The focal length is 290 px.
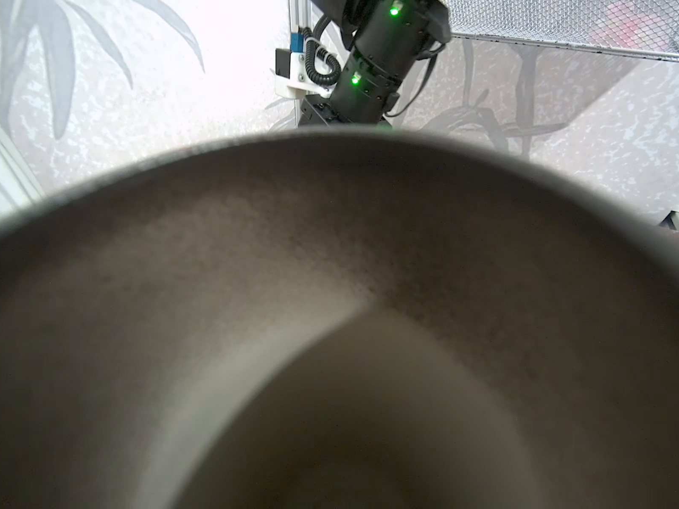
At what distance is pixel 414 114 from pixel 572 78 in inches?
10.12

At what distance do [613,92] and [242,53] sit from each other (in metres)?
0.62

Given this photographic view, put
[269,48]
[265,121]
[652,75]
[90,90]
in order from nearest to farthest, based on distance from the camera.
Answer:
1. [90,90]
2. [652,75]
3. [269,48]
4. [265,121]

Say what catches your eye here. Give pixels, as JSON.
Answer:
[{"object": "black cylinder", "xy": [329, 330]}]

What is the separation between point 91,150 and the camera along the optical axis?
397mm

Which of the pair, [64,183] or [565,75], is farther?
[565,75]

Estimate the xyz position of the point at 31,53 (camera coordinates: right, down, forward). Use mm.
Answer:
(-351, -214, 323)

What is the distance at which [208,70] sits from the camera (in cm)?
49.9

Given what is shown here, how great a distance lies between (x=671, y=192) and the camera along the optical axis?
1.474 ft

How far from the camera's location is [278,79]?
0.34 metres

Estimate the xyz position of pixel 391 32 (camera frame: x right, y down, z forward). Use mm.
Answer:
(44, -173, 238)

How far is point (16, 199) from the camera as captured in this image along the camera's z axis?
0.23 metres

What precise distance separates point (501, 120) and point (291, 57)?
0.41 meters

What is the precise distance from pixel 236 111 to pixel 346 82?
38.4 centimetres

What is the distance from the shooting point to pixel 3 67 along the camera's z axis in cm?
31.0

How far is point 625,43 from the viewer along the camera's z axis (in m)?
0.33

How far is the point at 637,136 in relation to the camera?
439mm

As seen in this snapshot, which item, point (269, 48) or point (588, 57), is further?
point (269, 48)
